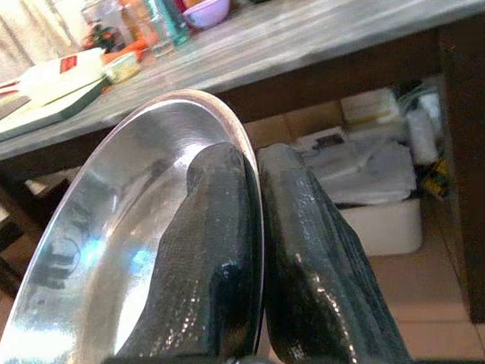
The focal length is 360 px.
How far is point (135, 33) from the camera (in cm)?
115.3
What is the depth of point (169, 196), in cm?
17.8
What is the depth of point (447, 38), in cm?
45.1
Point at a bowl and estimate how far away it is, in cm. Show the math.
Location: (204, 15)
Opposite edges: (189, 23), (229, 3)
Size in pixels = √((229 − 189)² + (23 − 3)²) = 45 px
Real size ≈ 12.0 cm
Distance = focal length × real size / size in pixels = 360 × 12.0 / 45 = 96.0 cm
